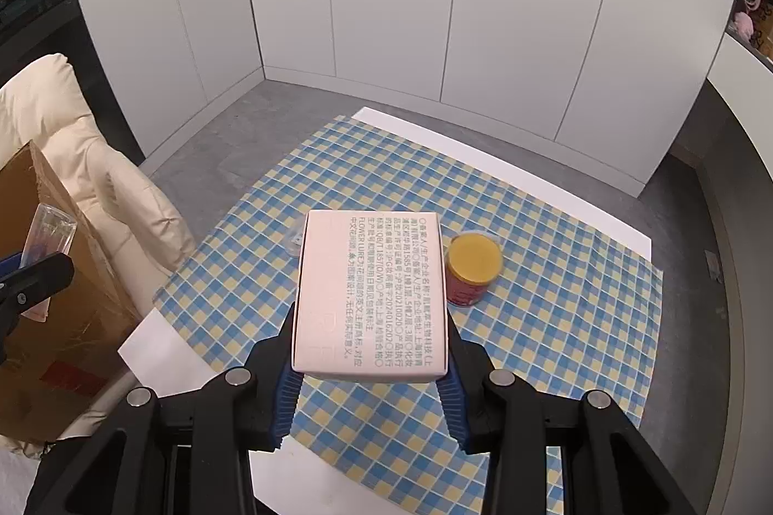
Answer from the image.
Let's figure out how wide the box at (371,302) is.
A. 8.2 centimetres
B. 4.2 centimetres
B.
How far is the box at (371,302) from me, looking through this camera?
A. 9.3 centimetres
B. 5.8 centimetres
A.
